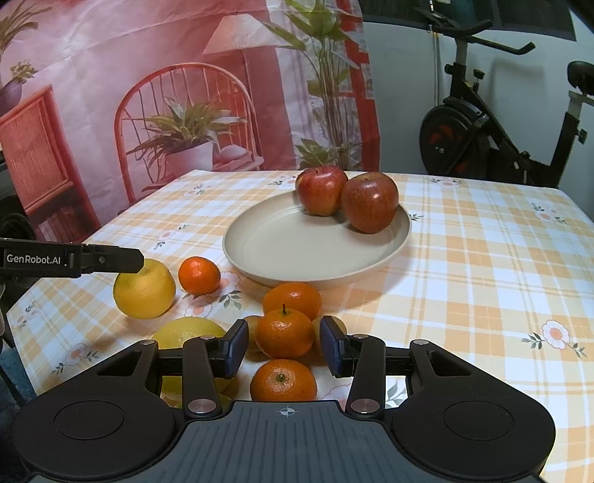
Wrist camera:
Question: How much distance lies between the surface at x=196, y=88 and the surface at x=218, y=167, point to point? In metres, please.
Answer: Roughly 0.249 metres

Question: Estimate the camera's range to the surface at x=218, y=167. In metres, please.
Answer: Roughly 0.775 metres

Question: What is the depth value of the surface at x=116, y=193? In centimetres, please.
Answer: Roughly 65.9 centimetres

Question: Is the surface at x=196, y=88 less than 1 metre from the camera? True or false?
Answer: True

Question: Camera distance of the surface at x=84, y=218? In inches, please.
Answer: Roughly 24.9 inches

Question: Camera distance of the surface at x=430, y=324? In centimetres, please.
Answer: Roughly 18.3 centimetres

